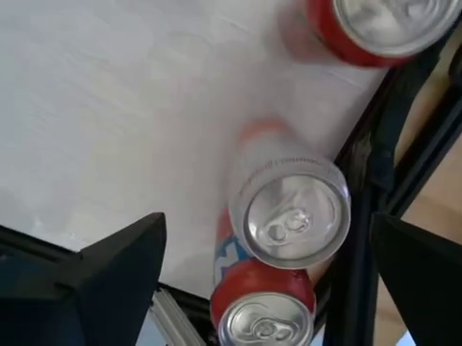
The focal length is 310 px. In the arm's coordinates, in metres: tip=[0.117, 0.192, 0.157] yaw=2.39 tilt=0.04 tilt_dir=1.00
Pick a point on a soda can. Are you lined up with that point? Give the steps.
Soda can: at (263, 298)
Where the gripper would land: (264, 170)
Error right in the image ≈ 0.000 m
Error up in the image ≈ -0.071 m
Image right, in the arm's axes = (cos(yaw), sin(yaw)) = (cos(2.39), sin(2.39)) = (-0.731, 0.683)
Image up, in the arm's axes = (-sin(yaw), cos(yaw)) = (-0.683, -0.731)
Move = error right · image right + error up · image up = 0.000 · (-0.731, 0.683) + (-0.071) · (-0.683, -0.731) = (0.048, 0.052) m
New position = tip + move = (0.117, 0.192) + (0.048, 0.052) = (0.165, 0.244) m
Length of the move = √(0.048² + 0.052²) = 0.071 m
Lined up (within 0.02 m)? 0.071 ≥ 0.02, so no
